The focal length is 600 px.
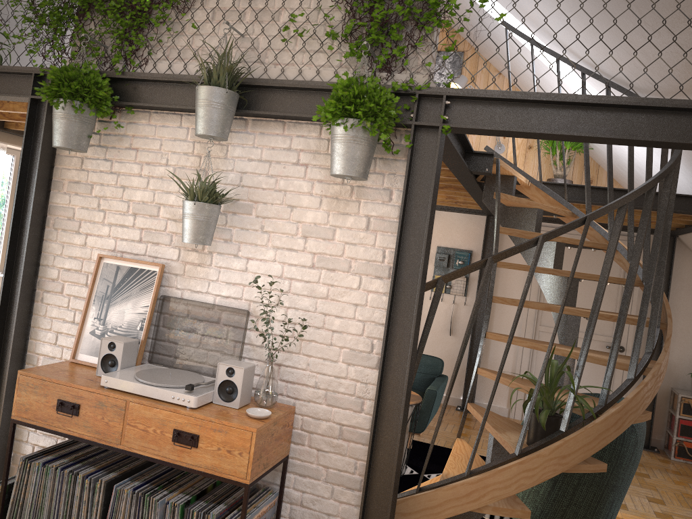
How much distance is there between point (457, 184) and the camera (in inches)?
193

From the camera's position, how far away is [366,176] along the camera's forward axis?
2.68m

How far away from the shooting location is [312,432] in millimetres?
2879

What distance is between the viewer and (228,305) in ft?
10.0

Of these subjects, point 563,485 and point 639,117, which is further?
point 563,485

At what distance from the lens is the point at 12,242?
11.1 feet

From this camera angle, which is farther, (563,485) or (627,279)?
(563,485)

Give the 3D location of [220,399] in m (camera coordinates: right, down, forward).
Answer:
(-0.57, 0.75, 2.73)

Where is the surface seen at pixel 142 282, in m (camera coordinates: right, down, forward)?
(-1.07, 0.25, 3.15)

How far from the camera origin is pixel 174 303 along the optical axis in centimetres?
313

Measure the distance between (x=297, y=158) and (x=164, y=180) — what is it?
0.77 meters

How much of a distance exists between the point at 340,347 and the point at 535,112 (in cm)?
140

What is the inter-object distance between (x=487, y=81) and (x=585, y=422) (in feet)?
17.4

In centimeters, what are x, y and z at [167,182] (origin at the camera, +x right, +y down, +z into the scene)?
(-96, -28, 320)

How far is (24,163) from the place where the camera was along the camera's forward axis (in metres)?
3.40

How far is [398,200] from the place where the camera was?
2821 mm

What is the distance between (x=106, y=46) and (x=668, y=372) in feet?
21.2

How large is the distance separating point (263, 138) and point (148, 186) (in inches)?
28.0

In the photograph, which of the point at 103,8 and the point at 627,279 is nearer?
the point at 627,279

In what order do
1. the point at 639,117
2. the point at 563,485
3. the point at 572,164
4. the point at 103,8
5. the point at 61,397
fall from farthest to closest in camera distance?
the point at 572,164 > the point at 563,485 > the point at 103,8 > the point at 61,397 > the point at 639,117

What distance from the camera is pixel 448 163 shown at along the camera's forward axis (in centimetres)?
369

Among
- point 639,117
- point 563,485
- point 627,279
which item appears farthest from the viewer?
point 563,485

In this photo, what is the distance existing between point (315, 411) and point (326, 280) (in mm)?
635
